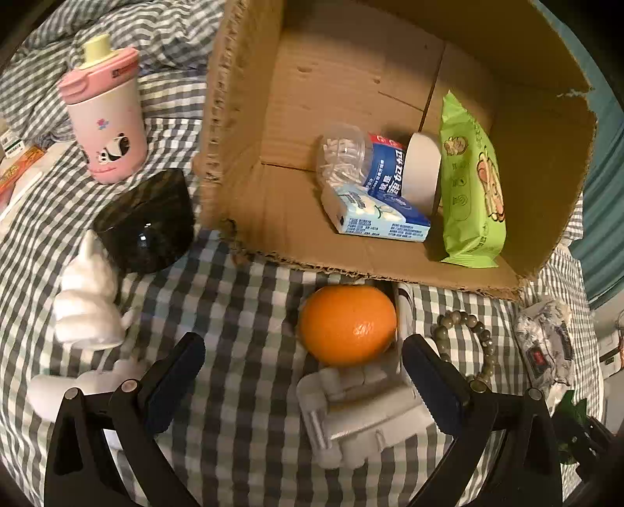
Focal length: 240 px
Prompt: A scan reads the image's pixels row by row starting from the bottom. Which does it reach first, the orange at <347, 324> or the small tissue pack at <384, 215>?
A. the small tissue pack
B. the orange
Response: B.

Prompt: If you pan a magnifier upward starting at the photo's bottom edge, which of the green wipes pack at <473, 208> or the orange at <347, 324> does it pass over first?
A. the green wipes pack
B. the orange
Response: B.

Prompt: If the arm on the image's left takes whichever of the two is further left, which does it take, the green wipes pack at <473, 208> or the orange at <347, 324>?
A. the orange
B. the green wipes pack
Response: A.

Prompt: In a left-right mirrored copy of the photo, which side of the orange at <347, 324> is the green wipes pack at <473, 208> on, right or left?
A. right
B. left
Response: B.

